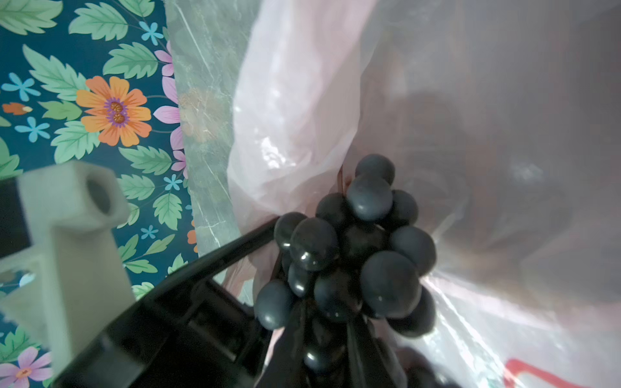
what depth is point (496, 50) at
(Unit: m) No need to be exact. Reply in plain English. Point (496, 50) has a depth from the camera of 0.09 meters.
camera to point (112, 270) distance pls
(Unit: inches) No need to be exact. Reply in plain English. The estimated depth of point (112, 270) from the camera is 4 inches.
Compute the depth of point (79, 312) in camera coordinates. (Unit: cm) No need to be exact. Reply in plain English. Along the camera's viewing axis, point (79, 312) is 9 centimeters out.
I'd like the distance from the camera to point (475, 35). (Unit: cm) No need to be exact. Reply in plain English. Point (475, 35) sits 9 centimeters from the camera.
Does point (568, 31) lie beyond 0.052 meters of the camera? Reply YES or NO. YES
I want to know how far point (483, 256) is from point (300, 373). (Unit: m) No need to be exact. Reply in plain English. Going straight from point (483, 256) to point (300, 373) covers 0.10 meters.
